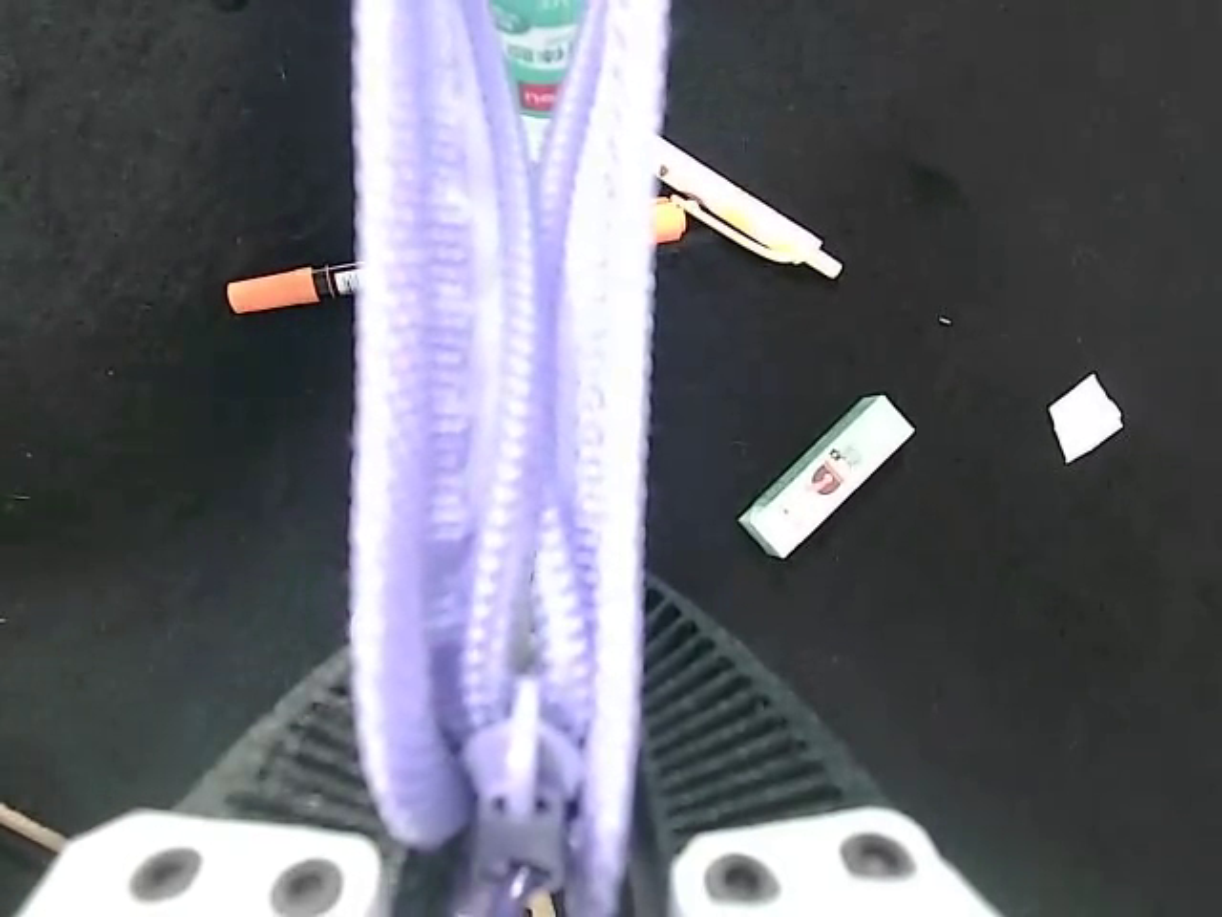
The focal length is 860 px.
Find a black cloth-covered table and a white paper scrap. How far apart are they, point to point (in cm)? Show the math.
Black cloth-covered table: pixel (1032, 172), depth ≈ 29.6 cm
White paper scrap: pixel (1087, 419), depth ≈ 29.7 cm
Gap across the image ≈ 8.6 cm
Depth gap = 29.7 - 29.6 = 0.1 cm
Total distance = sqrt(gap across the image^2 + depth gap^2) = sqrt(8.6^2 + 0.1^2) = 8.6 cm
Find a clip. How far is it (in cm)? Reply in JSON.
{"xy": [755, 228], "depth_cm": 27.9}
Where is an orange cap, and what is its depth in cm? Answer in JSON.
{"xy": [308, 287], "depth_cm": 27.2}
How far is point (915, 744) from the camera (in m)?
0.29
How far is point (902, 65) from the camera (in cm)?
29.2
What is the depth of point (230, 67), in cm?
26.9
